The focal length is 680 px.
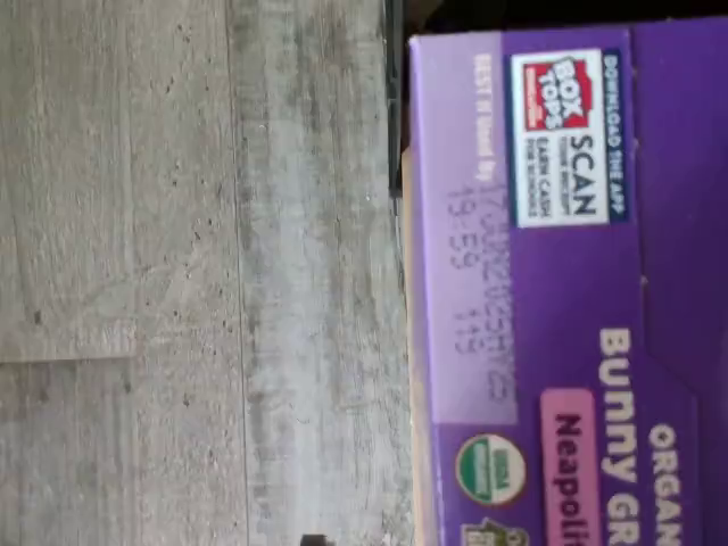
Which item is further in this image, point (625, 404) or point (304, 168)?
point (304, 168)

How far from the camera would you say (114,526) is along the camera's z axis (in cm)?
36.9

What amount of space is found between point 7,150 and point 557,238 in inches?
14.50

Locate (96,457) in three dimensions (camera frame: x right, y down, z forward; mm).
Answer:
(-149, 92, 371)

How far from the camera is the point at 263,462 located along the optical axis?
370 mm

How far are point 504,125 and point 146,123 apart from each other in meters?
0.321

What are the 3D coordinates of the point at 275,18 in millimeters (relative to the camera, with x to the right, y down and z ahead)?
(-54, -147, 380)

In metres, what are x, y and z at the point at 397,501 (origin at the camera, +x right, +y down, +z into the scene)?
(0.013, 0.116, 0.369)

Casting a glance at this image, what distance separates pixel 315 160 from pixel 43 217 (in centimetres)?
15.1

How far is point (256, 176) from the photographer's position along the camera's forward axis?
1.236 ft

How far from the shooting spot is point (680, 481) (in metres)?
0.095

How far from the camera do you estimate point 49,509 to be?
0.370m

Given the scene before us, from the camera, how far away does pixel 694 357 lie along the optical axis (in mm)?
96

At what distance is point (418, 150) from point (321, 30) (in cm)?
30.4

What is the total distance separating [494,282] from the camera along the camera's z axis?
0.321ft

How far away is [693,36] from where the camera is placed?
97 millimetres

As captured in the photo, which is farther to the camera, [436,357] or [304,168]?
[304,168]

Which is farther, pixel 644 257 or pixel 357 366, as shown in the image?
pixel 357 366

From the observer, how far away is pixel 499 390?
9.7cm

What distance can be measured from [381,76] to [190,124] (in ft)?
0.355

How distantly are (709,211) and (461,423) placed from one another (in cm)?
4.6
